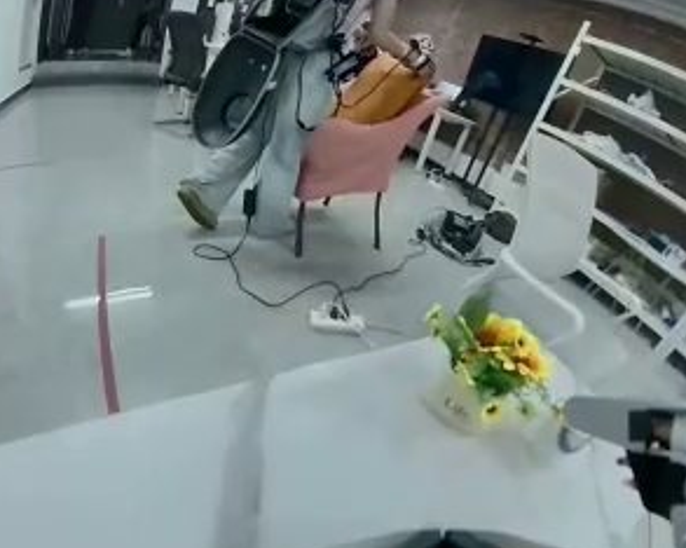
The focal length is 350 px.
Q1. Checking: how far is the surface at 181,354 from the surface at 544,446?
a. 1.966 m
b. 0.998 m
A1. b

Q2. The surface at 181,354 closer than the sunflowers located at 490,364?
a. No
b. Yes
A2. a

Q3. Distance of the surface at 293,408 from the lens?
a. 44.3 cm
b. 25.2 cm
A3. a

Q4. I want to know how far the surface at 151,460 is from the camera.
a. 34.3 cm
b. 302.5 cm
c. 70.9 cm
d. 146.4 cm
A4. a

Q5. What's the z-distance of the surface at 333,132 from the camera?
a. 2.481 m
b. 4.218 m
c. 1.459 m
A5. c

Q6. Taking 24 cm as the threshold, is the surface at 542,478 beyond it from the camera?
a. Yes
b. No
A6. a

